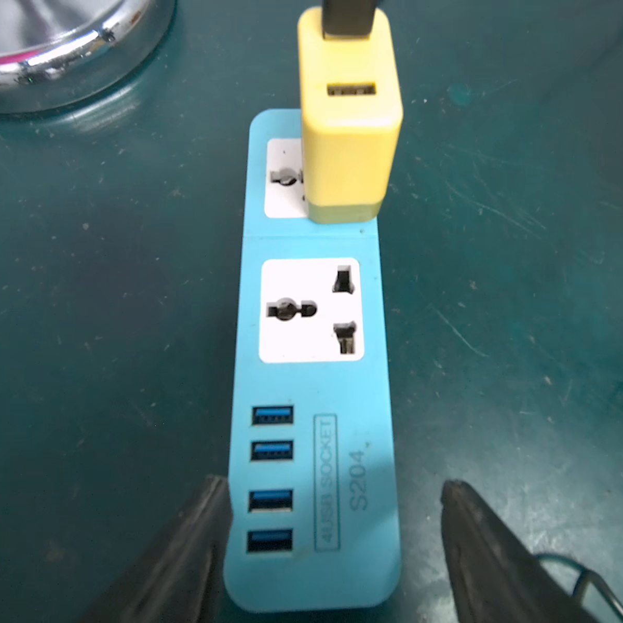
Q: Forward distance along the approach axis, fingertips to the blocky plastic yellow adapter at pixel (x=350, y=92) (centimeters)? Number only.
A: 4.0
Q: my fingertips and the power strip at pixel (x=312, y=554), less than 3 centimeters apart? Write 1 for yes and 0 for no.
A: 1
